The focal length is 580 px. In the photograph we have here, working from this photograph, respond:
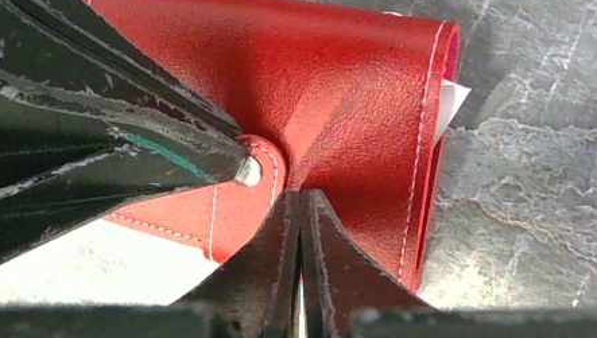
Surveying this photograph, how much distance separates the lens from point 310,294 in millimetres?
85

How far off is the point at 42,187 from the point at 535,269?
0.385 feet

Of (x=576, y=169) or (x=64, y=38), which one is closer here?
(x=64, y=38)

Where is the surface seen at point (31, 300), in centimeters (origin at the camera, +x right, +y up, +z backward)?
(-11.1, -5.5, -24.6)

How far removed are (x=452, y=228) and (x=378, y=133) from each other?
0.035 m

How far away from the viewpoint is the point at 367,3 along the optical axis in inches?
5.69

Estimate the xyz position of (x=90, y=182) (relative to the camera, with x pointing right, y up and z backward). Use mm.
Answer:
(-45, -3, -128)

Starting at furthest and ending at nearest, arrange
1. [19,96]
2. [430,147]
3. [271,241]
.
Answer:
[430,147] → [271,241] → [19,96]

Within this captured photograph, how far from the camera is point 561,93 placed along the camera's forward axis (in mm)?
131

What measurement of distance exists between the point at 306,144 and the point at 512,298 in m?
0.067

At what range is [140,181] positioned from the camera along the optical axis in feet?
0.439

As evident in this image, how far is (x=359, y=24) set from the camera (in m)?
0.134

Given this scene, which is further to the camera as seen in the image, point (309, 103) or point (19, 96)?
point (309, 103)

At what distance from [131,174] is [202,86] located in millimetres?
34

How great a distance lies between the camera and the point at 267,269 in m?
0.094

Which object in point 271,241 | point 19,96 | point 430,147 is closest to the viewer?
point 19,96

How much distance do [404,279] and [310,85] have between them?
0.054 metres

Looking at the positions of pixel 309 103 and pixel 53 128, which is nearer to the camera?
pixel 53 128

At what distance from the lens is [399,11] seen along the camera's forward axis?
0.142 metres

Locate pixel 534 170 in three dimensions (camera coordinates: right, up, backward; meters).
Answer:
(0.057, 0.000, -0.139)

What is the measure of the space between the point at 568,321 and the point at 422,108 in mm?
100

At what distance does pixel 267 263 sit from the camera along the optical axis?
97 mm

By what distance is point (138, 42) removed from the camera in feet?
0.515
